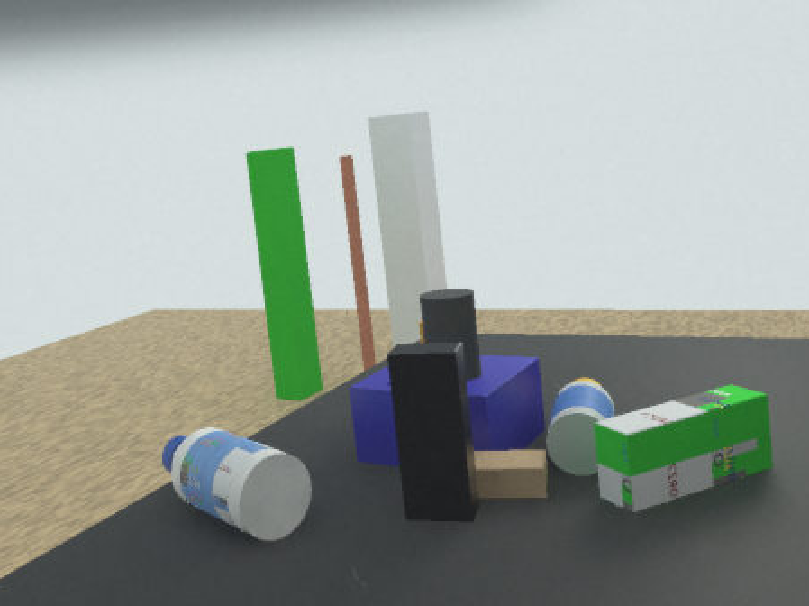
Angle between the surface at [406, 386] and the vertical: 0 deg
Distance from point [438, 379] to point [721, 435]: 7.5 inches
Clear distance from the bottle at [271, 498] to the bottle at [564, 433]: 6.7 inches
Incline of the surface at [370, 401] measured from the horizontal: 90 deg
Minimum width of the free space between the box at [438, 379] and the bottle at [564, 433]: 2.8 inches
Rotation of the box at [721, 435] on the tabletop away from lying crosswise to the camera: 28 deg
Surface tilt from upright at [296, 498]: 0 deg
